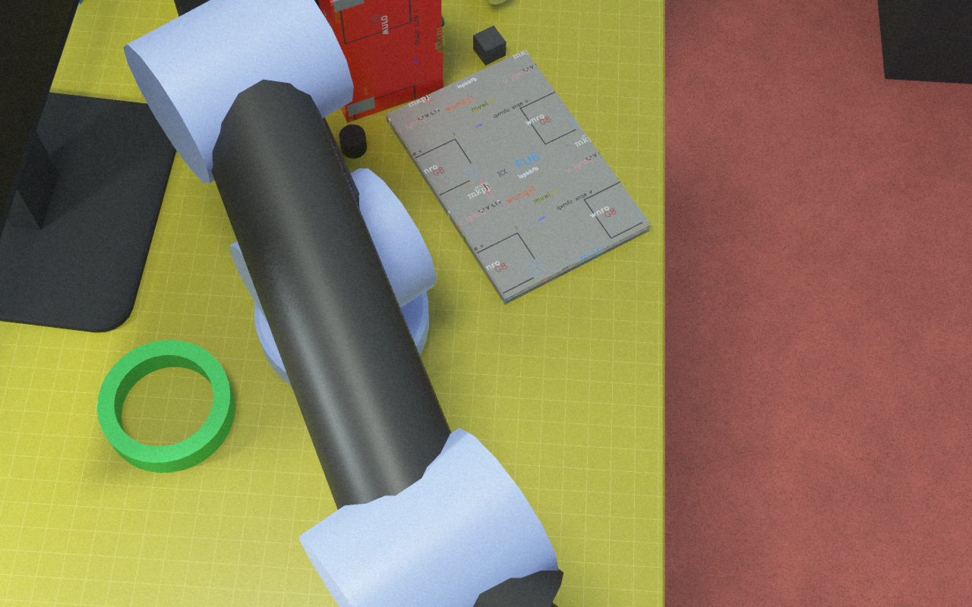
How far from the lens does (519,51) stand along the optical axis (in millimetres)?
1179

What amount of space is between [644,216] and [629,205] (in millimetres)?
16

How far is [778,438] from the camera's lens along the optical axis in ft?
6.17

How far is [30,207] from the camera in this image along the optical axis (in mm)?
1050

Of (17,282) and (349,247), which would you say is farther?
(17,282)

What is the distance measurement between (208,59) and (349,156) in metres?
0.31

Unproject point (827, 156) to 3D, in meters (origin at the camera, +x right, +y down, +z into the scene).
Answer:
(0.553, -0.238, 2.094)

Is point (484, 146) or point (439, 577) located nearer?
point (439, 577)

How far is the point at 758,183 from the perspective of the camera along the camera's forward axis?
2.07 meters

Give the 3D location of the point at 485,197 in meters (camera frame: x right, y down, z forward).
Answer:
(0.000, -0.090, 1.097)

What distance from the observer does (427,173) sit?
110.7 centimetres

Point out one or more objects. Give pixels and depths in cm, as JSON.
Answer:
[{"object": "book", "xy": [516, 175], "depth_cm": 110.8}]

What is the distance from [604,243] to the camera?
3.543 ft

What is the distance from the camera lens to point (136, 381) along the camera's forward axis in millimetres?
1028

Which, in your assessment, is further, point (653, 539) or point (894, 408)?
point (894, 408)

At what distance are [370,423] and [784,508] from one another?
1207mm

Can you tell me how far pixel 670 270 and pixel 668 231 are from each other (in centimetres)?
7.0

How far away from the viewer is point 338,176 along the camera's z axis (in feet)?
2.71
